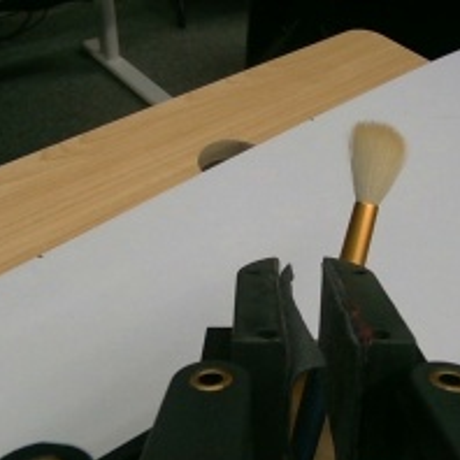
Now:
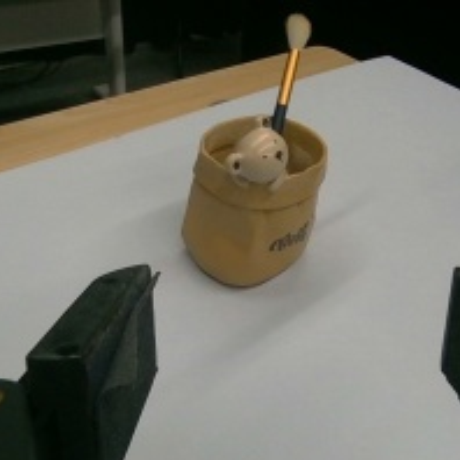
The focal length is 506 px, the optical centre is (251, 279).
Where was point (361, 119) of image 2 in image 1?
[441, 182]
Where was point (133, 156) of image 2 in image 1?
[69, 302]
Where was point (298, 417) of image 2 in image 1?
out of view
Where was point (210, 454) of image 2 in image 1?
out of view
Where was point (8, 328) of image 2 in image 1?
out of view
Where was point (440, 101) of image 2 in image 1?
out of view
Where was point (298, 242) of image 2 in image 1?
out of view
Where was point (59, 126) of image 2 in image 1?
out of view
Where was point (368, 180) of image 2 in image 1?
out of view
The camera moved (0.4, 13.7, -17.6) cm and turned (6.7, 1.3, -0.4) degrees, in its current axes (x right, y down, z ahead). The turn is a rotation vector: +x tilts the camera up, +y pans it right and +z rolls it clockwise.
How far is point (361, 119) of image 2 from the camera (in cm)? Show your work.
Match in image 1: (441, 182)
Lens distortion: small
Corrected for the turn = (441, 182) rotated by (-6.7, -1.3, 0.4) degrees = (426, 244)
Disparity in y = 244 - 119 = 125 px
Pixels from centre = 244 - 279 = -35 px
Depth = (focal length · move down - pixels from centre · move ahead) / disparity = (506 · 13.7 - (-35) · (-17.6)) / 125 = (6932.2 - 616) / 125 = 6316.2 / 125 = 50.5 cm
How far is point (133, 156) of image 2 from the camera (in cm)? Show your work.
Match in image 1: (69, 302)
Lens distortion: small
Corrected for the turn = (69, 302) rotated by (-6.7, -1.3, 0.4) degrees = (53, 361)
Disparity in y = 361 - 156 = 205 px
Pixels from centre = 361 - 279 = 82 px
Depth = (focal length · move down - pixels from centre · move ahead) / disparity = (506 · 13.7 - 82 · (-17.6)) / 205 = (6932.2 - (-1443.2)) / 205 = 8375.4 / 205 = 40.9 cm
